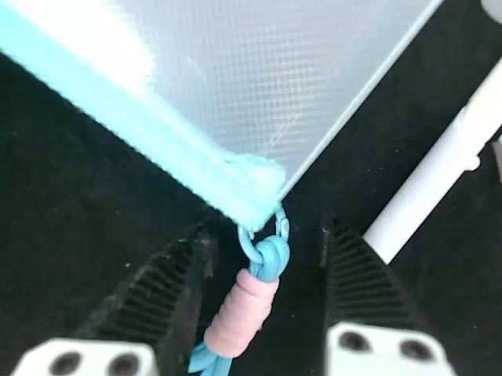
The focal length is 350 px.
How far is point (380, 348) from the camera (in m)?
0.08
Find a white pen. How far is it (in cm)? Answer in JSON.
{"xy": [439, 188], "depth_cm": 11.5}
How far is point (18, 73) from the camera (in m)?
0.11
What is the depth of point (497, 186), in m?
0.13
